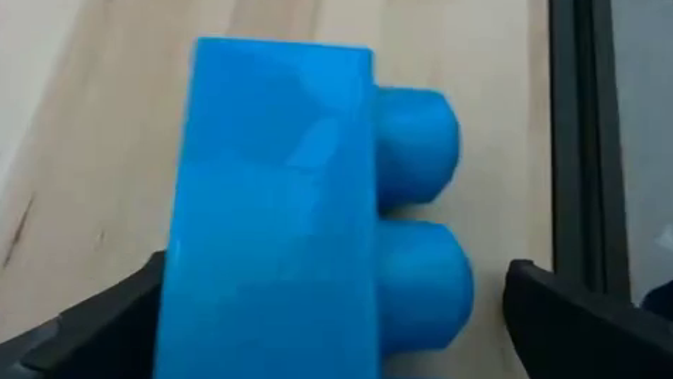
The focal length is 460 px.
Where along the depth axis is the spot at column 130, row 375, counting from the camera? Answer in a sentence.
The depth of the spot at column 130, row 375 is 3.0 in.
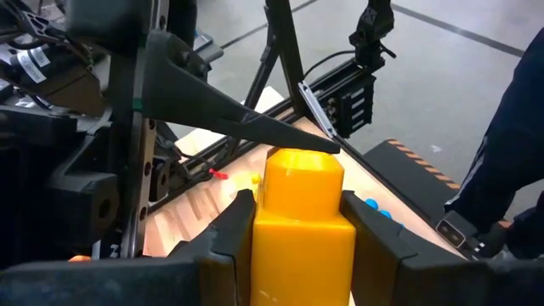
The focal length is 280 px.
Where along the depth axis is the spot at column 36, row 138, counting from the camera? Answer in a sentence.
The depth of the spot at column 36, row 138 is 3.4 in.
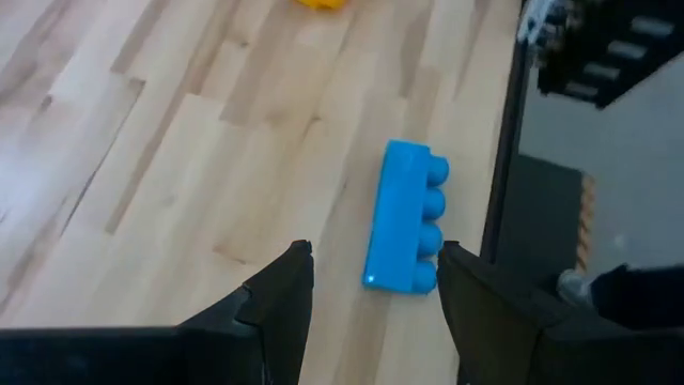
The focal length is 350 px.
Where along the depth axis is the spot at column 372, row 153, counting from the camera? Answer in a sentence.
The depth of the spot at column 372, row 153 is 13.3 in.
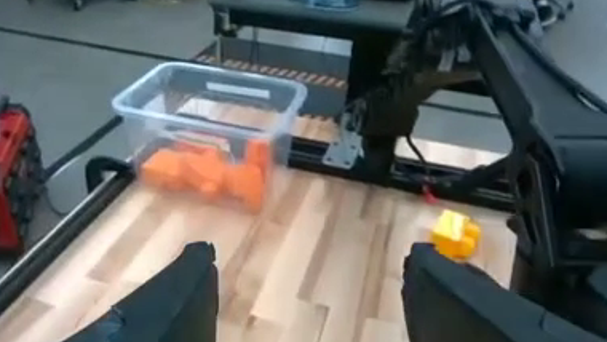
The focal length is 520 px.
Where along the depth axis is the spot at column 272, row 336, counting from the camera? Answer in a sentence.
The depth of the spot at column 272, row 336 is 23.1 in.
